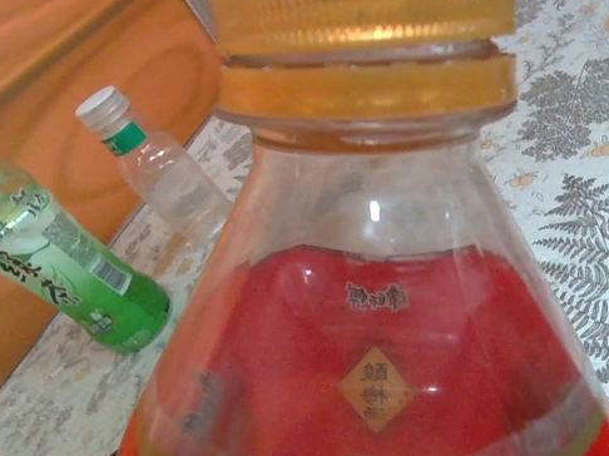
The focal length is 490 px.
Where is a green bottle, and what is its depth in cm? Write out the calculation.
Location: (65, 262)
Edge pixels: (34, 293), (80, 224)
Size in the image = √((80 − 34)² + (293 − 224)²) = 83 px
Real size ≈ 6.0 cm
Depth = focal length × real size / size in the image = 490 × 6.0 / 83 = 35.4 cm
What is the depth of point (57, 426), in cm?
39.6
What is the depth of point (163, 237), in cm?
53.9
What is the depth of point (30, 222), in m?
0.339
